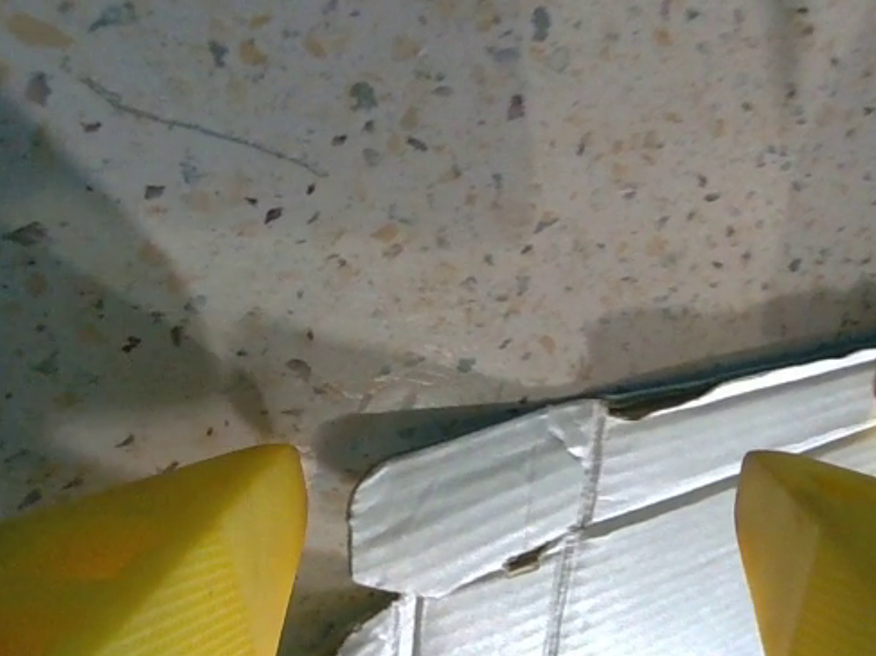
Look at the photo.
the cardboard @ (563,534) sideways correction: right: 0.01 m
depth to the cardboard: 0.13 m
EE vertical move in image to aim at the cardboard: down
